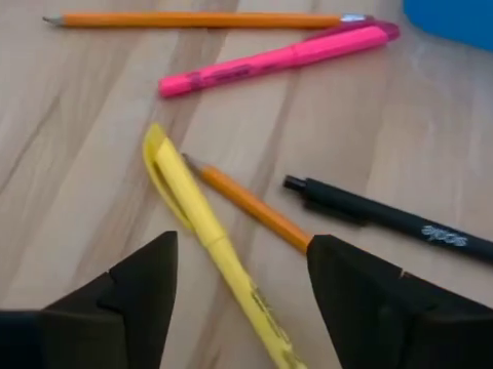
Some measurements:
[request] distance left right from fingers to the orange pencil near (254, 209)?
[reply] right: 9 millimetres
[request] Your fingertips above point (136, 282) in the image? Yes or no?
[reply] yes
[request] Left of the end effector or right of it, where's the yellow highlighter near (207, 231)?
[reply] left
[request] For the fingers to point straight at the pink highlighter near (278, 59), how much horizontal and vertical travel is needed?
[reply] right: 26 millimetres, up: 57 millimetres
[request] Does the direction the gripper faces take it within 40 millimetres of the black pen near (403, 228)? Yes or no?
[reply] no
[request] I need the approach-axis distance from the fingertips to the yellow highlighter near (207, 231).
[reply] roughly 32 millimetres
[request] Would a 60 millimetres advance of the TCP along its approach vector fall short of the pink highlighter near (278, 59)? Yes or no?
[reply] yes
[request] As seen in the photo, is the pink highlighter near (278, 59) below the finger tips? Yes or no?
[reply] no
